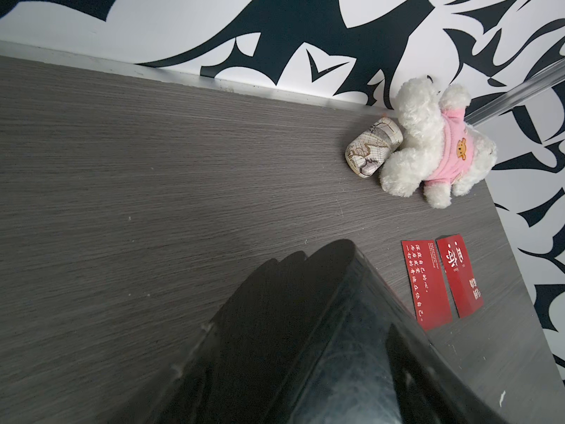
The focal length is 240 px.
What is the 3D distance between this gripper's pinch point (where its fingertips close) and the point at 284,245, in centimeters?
22.0

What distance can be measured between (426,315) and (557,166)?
563 mm

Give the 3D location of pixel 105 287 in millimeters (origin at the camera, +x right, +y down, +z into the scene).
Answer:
(-160, 64, 230)

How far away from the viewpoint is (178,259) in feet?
0.85

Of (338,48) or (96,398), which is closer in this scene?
(96,398)

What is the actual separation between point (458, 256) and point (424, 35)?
1.340ft

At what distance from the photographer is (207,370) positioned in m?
0.09

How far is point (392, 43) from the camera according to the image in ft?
1.25

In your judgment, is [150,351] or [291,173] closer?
[150,351]

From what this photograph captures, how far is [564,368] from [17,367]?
106.6 cm

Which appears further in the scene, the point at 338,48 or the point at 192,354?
the point at 338,48

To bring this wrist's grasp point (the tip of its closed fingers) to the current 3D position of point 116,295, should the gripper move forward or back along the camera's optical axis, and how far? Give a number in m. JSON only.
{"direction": "forward", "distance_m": 0.135}

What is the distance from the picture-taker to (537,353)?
1.725ft

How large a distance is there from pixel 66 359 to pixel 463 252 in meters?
0.64

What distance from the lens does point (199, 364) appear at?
0.09 metres

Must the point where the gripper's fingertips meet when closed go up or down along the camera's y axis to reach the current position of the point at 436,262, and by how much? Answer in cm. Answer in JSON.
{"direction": "down", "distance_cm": 4.5}

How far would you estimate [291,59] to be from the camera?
1.191 feet

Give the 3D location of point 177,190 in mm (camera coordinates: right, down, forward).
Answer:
(-119, -23, 279)

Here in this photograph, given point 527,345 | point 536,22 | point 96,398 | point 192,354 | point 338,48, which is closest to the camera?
point 192,354

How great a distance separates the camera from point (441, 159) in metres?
0.42

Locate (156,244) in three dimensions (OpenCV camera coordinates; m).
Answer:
(-0.129, 0.031, 0.256)

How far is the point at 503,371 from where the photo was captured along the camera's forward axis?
1.480ft

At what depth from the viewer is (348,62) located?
39.5 cm

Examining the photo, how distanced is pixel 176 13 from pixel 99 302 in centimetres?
29.2

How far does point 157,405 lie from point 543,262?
3.008ft

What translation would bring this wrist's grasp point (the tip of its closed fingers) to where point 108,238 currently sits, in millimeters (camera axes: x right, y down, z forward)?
(-173, -24, 144)

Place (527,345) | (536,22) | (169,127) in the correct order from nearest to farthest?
1. (169,127)
2. (536,22)
3. (527,345)
